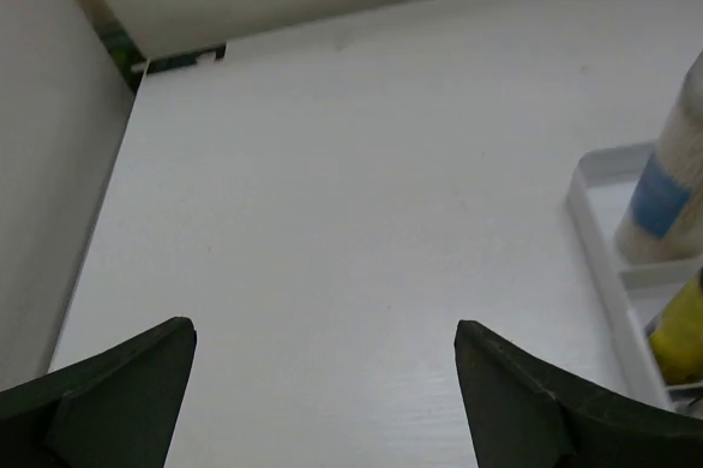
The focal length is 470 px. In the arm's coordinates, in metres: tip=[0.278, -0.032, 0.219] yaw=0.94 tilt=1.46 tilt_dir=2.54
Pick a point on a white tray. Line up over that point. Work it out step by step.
White tray: pixel (640, 281)
Where the gripper would land: (387, 463)
Offset right in the picture ≈ 0.188 m
Offset up in the picture ≈ 0.112 m
Picture right, in the arm's axes = (cos(yaw), sin(yaw)) = (cos(0.94), sin(0.94)) = (0.590, 0.808)
Picture up, in the arm's axes = (-sin(yaw), cos(yaw)) = (-0.808, 0.590)
Move = offset right × picture right + offset up × picture up = 0.188 × (0.590, 0.808) + 0.112 × (-0.808, 0.590) = (0.020, 0.218) m
Target = tip + move = (0.278, -0.032) + (0.020, 0.218) = (0.298, 0.186) m
Length of the move = √(0.020² + 0.218²) = 0.219 m
Already lined up (within 0.02 m)? 0.219 ≥ 0.02, so no
